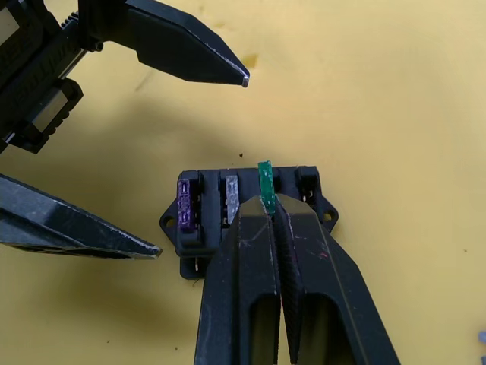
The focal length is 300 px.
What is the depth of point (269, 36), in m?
0.187
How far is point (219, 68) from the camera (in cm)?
12.2
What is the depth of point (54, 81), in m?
0.124
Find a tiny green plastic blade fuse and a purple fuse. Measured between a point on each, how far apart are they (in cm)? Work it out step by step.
Tiny green plastic blade fuse: at (266, 174), depth ≈ 10.7 cm
Purple fuse: at (186, 222), depth ≈ 12.2 cm
Difference across the image ≈ 3.7 cm
Depth difference = 12.2 − 10.7 = 1.5 cm
Total distance = √(difference across the image² + depth difference²) = √(3.7² + 1.5²) = 4.0 cm
